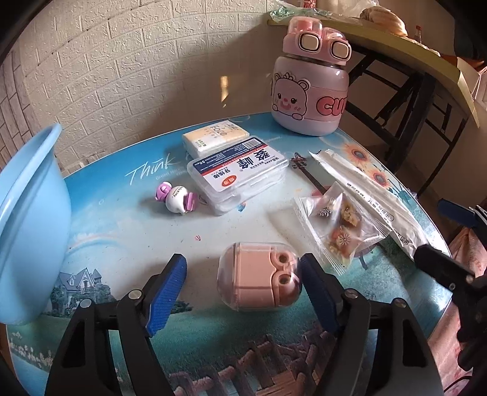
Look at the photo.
I'm trying to tell which is farther from the camera, the blue-and-white pack or the pink bear bottle. Format: JSON
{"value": "pink bear bottle"}
I'm about to grab the small toy near [180, 201]. How wide is it, in centimeters? Format: JSON
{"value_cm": 2.1}
As seen in the photo, which lies farther from the camera: the pink case near [257, 277] or the small toy near [180, 201]? Format: JSON
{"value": "small toy"}
